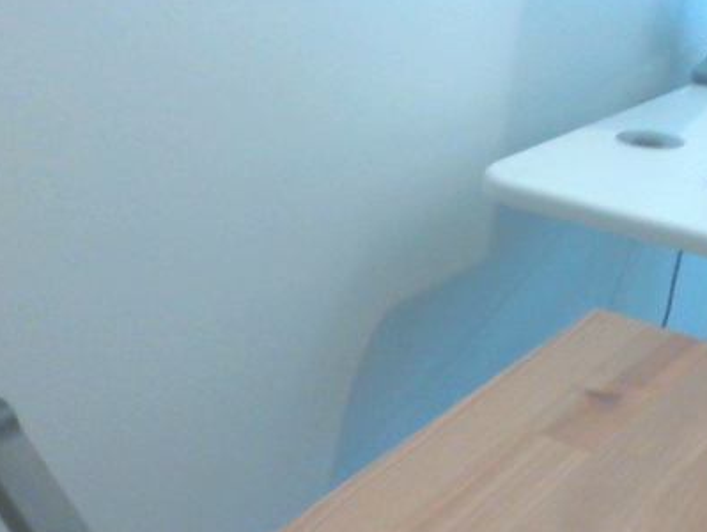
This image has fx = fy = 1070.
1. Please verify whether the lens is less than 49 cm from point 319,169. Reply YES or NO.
NO
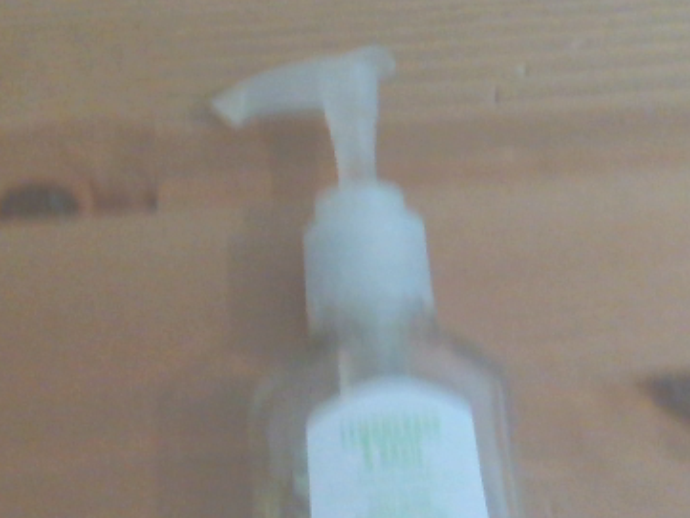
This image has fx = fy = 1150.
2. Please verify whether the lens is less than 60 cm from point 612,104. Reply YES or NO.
YES
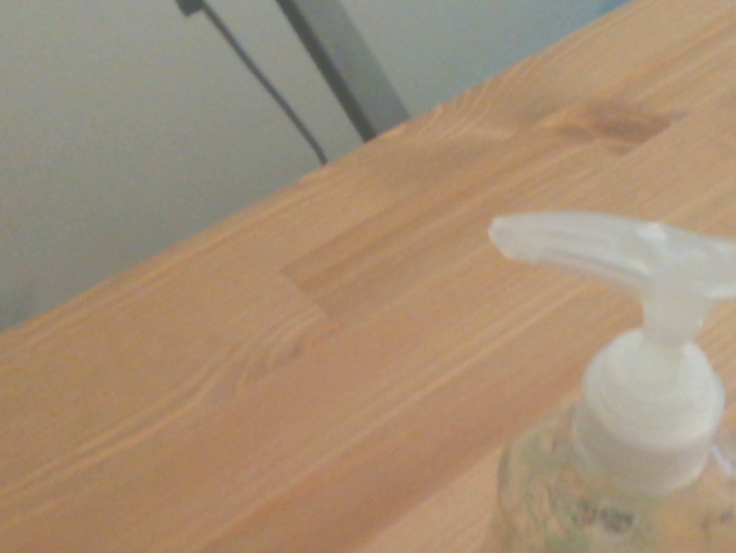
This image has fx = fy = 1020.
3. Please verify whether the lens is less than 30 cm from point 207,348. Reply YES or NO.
NO
